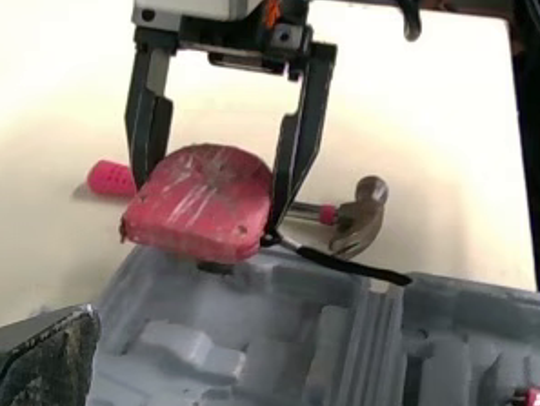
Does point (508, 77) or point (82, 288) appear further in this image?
point (508, 77)

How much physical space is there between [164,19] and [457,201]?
0.726ft

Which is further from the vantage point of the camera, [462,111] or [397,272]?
[462,111]

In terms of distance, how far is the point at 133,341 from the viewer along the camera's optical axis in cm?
31.8

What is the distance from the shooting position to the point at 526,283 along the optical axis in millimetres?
370

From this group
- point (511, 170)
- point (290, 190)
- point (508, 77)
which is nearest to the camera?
point (290, 190)

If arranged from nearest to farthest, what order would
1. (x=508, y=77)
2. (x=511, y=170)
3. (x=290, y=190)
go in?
(x=290, y=190) < (x=511, y=170) < (x=508, y=77)

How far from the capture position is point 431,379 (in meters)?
0.295

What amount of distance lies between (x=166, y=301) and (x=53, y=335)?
0.261 m

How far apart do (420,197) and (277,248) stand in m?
0.119

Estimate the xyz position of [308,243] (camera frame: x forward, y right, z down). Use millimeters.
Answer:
(398, 21, 22)

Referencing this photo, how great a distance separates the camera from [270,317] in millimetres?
337

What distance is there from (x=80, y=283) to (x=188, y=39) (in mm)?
138

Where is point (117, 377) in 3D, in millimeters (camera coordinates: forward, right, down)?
(299, -65, 74)

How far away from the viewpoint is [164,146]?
34.6 centimetres

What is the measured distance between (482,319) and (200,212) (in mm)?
143

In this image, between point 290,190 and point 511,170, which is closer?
point 290,190

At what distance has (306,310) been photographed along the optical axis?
340 millimetres

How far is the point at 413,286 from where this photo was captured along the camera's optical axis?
0.341 m

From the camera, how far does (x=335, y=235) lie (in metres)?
0.394

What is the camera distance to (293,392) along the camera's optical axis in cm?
29.6

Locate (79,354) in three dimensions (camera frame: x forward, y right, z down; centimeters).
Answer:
(9.4, -2.5, 2.0)
